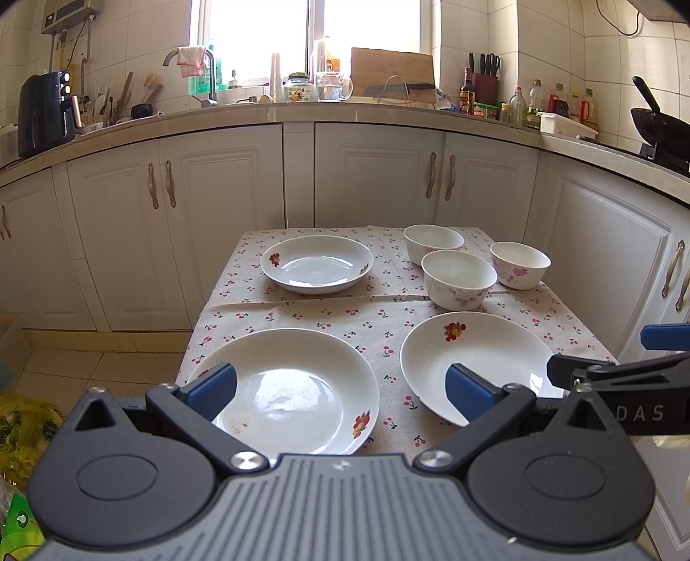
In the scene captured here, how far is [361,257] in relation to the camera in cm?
54.1

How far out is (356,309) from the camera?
17.52 inches

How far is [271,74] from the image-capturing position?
1049 millimetres

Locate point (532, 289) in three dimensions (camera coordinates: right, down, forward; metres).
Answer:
(0.333, -0.002, 0.493)

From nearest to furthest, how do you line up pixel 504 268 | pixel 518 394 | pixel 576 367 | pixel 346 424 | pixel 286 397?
pixel 518 394 → pixel 576 367 → pixel 346 424 → pixel 286 397 → pixel 504 268

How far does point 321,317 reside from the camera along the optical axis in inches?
16.94

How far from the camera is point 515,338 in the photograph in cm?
34.9

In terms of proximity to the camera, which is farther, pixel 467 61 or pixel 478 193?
pixel 467 61

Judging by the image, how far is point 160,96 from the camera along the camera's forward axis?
41.25 inches

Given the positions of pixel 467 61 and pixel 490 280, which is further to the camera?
pixel 467 61

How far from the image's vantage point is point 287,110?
729mm

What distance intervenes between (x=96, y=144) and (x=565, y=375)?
3.662 feet

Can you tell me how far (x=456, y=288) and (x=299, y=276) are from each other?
0.820 ft

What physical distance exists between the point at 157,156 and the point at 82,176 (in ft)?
0.996

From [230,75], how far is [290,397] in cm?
140.1

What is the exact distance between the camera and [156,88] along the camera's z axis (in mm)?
1017

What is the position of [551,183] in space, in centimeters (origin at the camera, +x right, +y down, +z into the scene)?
(69.7, -35.6, 86.0)

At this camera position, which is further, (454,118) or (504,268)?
(454,118)

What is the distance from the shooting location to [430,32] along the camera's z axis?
1.114 metres

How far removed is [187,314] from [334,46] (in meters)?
1.247

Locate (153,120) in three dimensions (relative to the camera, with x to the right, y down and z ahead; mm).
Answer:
(-513, -463, 676)

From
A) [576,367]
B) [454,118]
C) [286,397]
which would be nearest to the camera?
[576,367]

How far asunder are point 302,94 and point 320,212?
1.806ft
